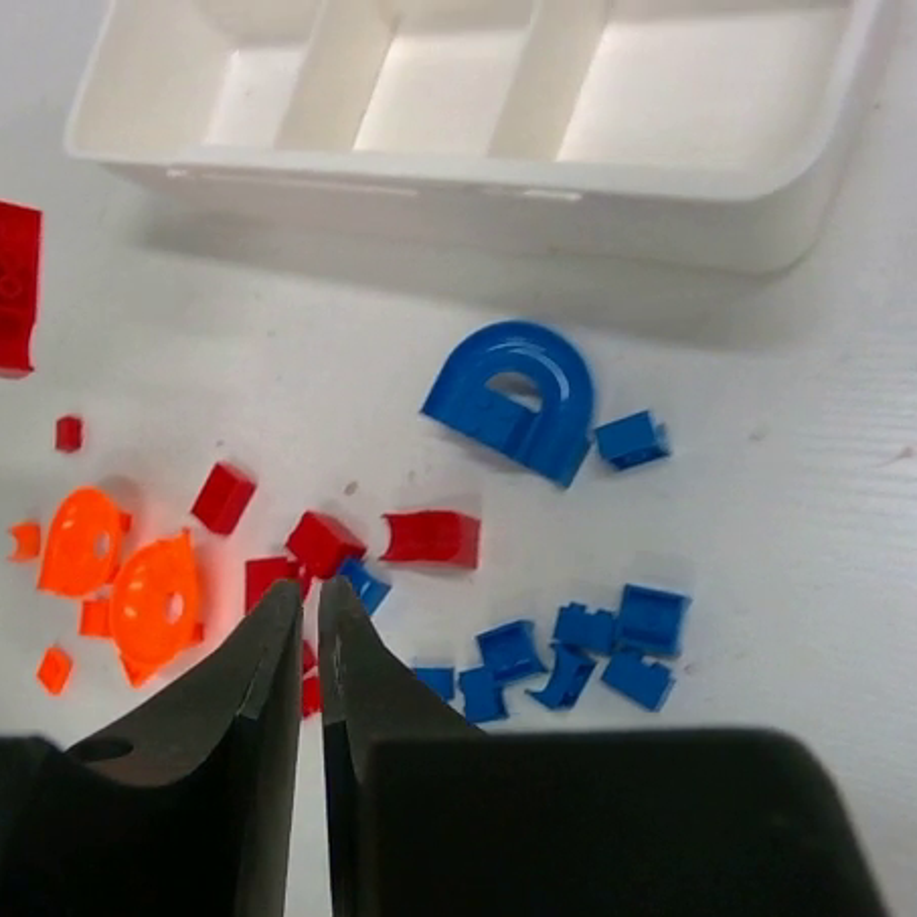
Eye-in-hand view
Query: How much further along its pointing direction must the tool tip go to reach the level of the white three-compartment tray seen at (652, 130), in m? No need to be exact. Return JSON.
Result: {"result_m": 0.15}
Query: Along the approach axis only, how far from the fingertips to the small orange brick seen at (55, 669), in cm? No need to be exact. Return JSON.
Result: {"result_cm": 9}
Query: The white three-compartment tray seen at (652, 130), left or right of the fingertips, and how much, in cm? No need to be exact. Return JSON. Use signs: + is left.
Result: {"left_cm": -10}
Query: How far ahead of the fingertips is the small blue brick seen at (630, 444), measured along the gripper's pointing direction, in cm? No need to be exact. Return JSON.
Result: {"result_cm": 6}
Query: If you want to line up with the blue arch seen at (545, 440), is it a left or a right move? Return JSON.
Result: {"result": "right"}
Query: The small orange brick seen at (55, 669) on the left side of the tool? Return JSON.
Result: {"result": true}
